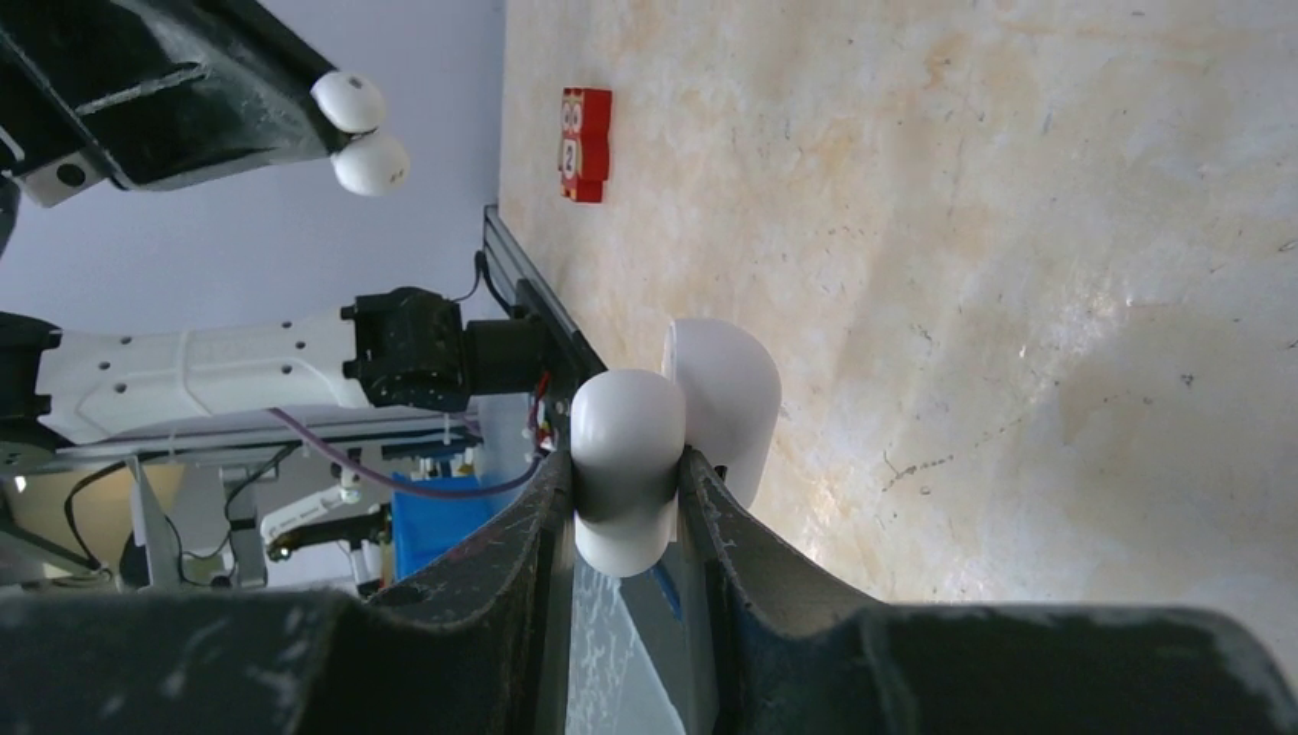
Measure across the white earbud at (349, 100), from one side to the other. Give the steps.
True size: about 1.3 cm
Edge pixels: (330, 120), (369, 81)
Size in the image = sqrt((369 - 330)^2 + (120 - 81)^2) = 55 px
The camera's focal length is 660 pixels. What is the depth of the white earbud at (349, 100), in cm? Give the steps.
Distance = focal length * true size / size in the image = 660 * 1.3 / 55 = 15.6 cm
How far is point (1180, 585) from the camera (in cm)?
13.6
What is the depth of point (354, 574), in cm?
317.1
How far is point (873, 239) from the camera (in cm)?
21.2
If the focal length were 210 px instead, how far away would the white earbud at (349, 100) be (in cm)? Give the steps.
Distance = focal length * true size / size in the image = 210 * 1.3 / 55 = 5.0 cm
